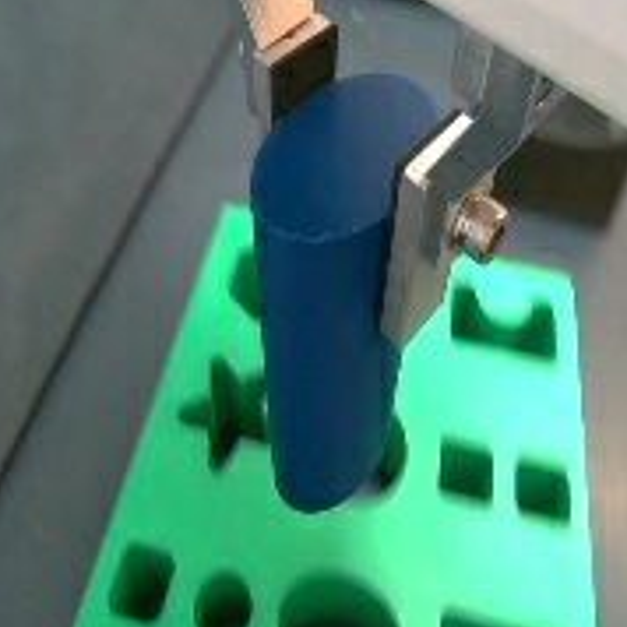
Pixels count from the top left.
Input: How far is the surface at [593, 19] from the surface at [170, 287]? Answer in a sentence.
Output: A string stretched from the surface at [593, 19] to the surface at [170, 287] would measure 14.7 in.
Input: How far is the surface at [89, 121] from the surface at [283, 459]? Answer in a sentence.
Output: A string stretched from the surface at [89, 121] to the surface at [283, 459] would measure 13.2 in.
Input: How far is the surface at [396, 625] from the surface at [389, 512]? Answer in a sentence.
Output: A string stretched from the surface at [396, 625] to the surface at [389, 512] would measure 1.6 in.
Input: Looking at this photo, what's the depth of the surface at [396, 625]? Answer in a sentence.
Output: From the lens, the surface at [396, 625] is about 9.6 in away.
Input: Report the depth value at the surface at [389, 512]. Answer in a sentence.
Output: The distance between the camera and the surface at [389, 512] comes out to 10.6 in.
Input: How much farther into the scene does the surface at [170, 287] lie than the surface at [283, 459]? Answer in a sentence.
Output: In this image, the surface at [170, 287] is behind the surface at [283, 459] by roughly 9.1 in.
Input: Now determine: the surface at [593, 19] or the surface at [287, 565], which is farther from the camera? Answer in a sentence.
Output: Between the surface at [593, 19] and the surface at [287, 565], the one lying at greater depth is the surface at [287, 565].
